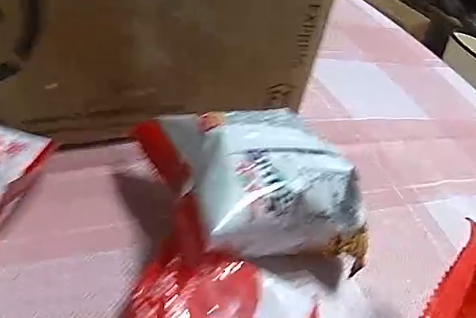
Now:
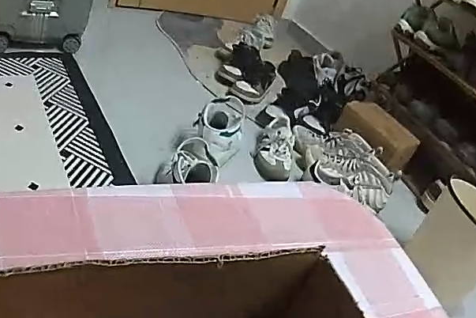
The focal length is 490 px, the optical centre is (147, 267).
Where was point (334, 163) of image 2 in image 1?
hidden
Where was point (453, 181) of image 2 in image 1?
[458, 34]
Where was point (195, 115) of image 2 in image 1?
hidden
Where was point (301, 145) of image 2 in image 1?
hidden
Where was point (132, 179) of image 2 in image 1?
hidden
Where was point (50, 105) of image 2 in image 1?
hidden
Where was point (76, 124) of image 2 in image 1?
hidden
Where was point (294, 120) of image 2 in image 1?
hidden
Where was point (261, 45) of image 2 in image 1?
out of view
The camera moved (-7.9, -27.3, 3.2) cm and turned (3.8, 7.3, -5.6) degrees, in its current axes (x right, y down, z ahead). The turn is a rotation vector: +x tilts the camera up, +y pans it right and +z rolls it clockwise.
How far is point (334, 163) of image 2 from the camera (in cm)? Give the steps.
In image 1: hidden, so can't triangulate
Estimated depth: about 158.4 cm
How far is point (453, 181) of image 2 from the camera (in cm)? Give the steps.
In image 1: (458, 34)
Lens distortion: too large to triangulate
Estimated depth: about 124.0 cm
